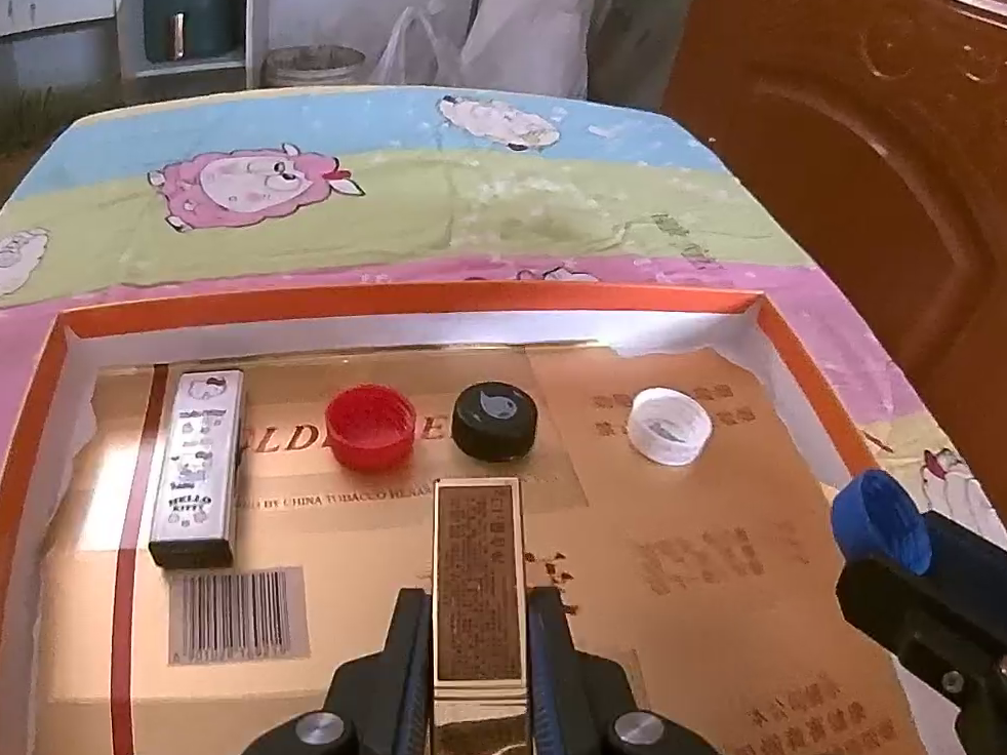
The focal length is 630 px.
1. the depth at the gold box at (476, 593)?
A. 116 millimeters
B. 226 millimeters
A
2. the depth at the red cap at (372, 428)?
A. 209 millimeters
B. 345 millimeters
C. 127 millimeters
A
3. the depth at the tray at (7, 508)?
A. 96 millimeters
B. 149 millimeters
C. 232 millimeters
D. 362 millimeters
B
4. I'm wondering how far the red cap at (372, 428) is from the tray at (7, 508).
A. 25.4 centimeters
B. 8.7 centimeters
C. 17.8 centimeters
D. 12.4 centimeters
D
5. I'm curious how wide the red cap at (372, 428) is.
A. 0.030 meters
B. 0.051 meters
A
